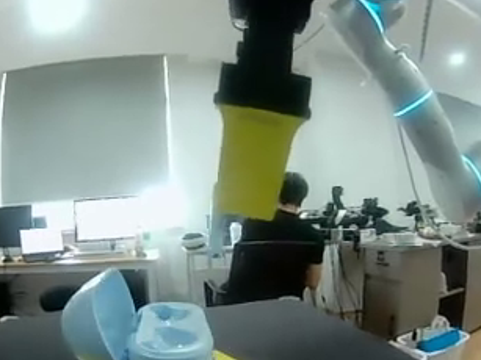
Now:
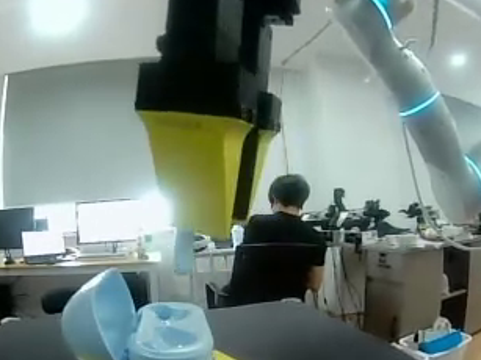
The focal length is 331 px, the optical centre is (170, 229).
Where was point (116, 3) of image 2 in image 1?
[117, 0]
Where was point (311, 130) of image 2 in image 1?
[309, 128]
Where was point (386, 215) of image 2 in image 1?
[384, 213]
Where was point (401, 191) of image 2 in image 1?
[399, 190]
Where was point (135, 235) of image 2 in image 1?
[133, 233]
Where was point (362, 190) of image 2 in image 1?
[360, 188]
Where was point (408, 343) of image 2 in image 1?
[406, 341]
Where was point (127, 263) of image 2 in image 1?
[125, 261]
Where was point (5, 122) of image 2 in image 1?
[3, 120]
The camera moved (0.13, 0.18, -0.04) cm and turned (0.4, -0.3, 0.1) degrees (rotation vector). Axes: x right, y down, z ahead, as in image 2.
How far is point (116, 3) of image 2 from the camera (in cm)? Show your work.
In image 1: (117, 0)
Lens distortion: too large to triangulate
Estimated depth ≈ 188.2 cm
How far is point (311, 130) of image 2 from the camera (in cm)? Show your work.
In image 1: (309, 128)
Lens distortion: too large to triangulate
Estimated depth ≈ 271.5 cm
